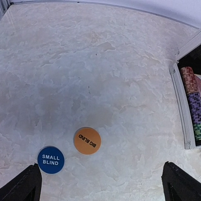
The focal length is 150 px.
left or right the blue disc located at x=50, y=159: left
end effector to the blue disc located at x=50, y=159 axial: 106 mm
